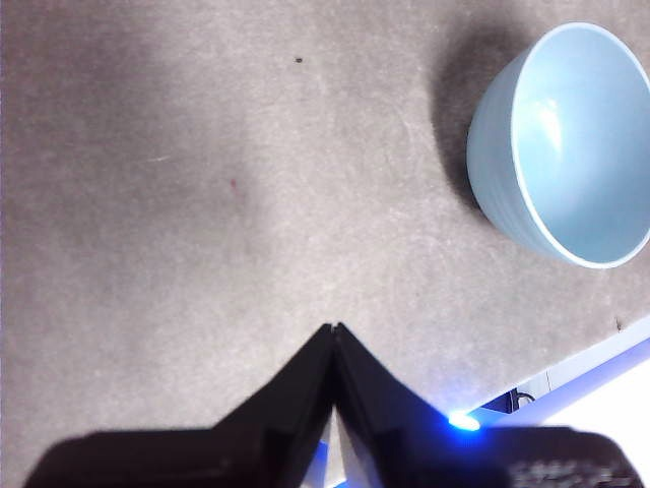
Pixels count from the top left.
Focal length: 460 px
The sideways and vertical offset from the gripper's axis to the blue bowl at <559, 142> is 13.7cm to the right and 3.1cm up.
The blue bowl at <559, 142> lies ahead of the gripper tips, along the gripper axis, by 17.0cm.
